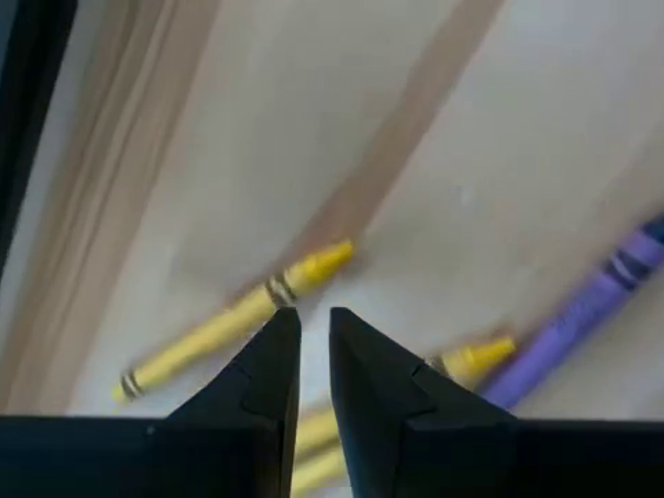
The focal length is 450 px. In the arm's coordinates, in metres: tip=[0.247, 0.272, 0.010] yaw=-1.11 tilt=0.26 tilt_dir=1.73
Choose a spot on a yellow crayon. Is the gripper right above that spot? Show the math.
Yellow crayon: pixel (293, 282)
Where the gripper would land: (328, 303)
Offset right in the picture ≈ -0.009 m
Offset up in the picture ≈ 0.007 m
Picture right, in the arm's axes = (cos(yaw), sin(yaw)) = (cos(-1.11), sin(-1.11)) = (0.445, -0.896)
Picture up, in the arm's axes = (-sin(yaw), cos(yaw)) = (0.896, 0.445)
Move = offset right × picture right + offset up × picture up = -0.009 × (0.445, -0.896) + 0.007 × (0.896, 0.445) = (0.002, 0.011) m
New position = tip + move = (0.247, 0.272) + (0.002, 0.011) = (0.249, 0.283) m
Length of the move = √(0.002² + 0.011²) = 0.011 m
Lined up (within 0.02 m)? 0.011 < 0.02, so yes
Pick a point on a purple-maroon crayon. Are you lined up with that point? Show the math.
Purple-maroon crayon: pixel (601, 296)
Where the gripper would land: (328, 303)
Offset right in the picture ≈ 0.066 m
Offset up in the picture ≈ 0.009 m
Picture right, in the arm's axes = (cos(yaw), sin(yaw)) = (cos(-1.11), sin(-1.11)) = (0.445, -0.896)
Picture up, in the arm's axes = (-sin(yaw), cos(yaw)) = (0.896, 0.445)
Move = offset right × picture right + offset up × picture up = 0.066 × (0.445, -0.896) + 0.009 × (0.896, 0.445) = (0.037, -0.055) m
New position = tip + move = (0.247, 0.272) + (0.037, -0.055) = (0.284, 0.217) m
Length of the move = √(0.037² + (-0.055)²) = 0.066 m
Lined up (within 0.02 m)? 0.066 ≥ 0.02, so no
